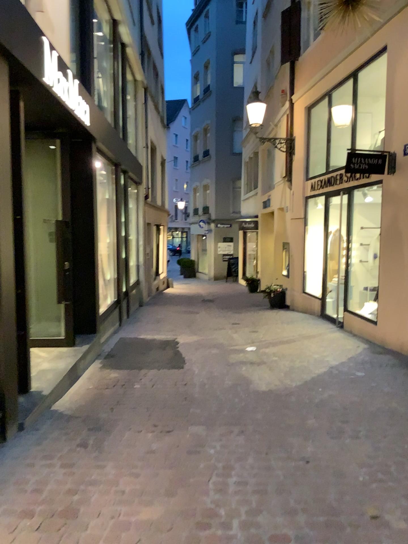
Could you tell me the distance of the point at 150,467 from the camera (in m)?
2.85

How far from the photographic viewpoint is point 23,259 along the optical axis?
334cm

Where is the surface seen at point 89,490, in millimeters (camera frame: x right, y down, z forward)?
(-640, 1264, 2549)

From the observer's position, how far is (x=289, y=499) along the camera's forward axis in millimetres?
2506

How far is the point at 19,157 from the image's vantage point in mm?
3256

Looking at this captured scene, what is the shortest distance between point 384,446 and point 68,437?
2253mm

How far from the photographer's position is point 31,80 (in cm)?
357

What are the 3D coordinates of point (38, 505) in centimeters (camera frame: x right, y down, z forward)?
(-88, 127, 241)

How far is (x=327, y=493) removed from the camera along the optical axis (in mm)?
2588

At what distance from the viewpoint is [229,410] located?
157 inches

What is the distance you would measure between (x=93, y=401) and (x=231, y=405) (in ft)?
4.14

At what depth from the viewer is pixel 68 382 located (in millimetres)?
4551

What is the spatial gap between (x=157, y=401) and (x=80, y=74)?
3.45 m

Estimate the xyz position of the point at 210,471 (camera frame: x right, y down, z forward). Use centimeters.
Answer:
(4, 127, 280)

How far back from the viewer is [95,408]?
3982mm

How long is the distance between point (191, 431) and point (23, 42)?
3.11 metres
